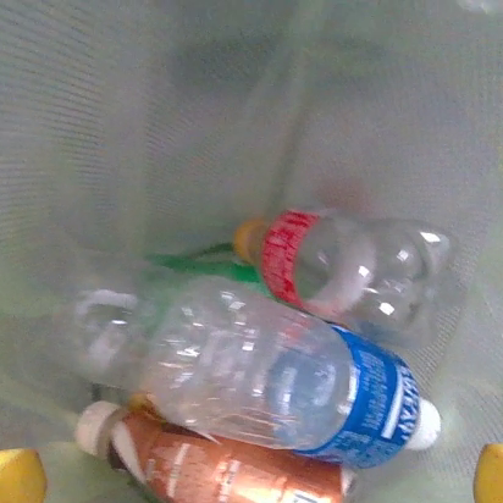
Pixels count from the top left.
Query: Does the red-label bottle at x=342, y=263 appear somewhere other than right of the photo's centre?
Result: no
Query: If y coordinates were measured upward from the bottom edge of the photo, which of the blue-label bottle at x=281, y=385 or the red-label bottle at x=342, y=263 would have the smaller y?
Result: the blue-label bottle
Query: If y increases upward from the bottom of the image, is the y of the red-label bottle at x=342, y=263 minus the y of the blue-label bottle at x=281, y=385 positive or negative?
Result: positive
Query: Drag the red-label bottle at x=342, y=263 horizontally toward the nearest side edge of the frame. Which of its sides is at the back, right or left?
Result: left
